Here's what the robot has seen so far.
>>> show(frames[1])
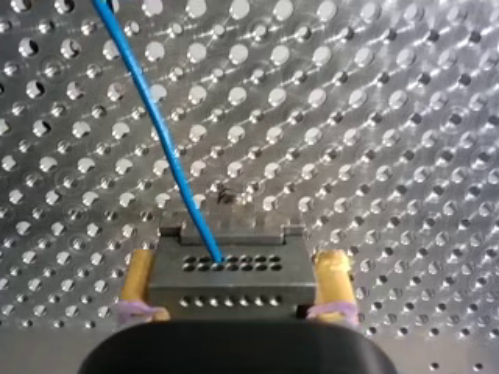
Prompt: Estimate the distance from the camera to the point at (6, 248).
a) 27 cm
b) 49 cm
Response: a

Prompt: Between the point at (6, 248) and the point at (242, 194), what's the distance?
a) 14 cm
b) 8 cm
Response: a

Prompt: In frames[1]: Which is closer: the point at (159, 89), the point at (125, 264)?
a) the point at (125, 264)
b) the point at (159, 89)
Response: b

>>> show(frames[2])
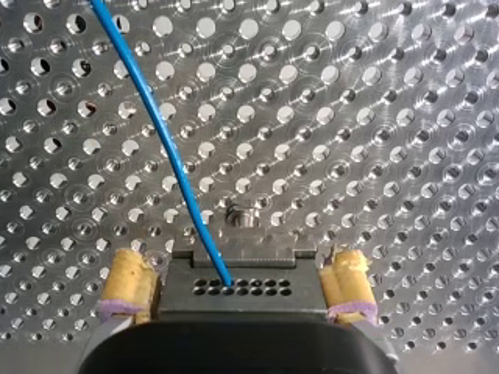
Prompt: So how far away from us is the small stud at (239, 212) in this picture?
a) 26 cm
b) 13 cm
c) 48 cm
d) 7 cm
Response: a

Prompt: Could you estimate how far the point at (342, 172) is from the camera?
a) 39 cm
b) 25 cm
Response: b

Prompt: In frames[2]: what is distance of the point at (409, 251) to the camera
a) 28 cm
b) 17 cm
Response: a

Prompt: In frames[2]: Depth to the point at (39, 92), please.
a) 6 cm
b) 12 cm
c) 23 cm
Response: c

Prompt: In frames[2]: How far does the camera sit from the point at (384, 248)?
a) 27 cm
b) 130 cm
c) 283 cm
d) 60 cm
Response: a

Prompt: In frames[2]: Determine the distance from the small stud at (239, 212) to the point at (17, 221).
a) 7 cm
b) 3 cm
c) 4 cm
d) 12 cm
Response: d

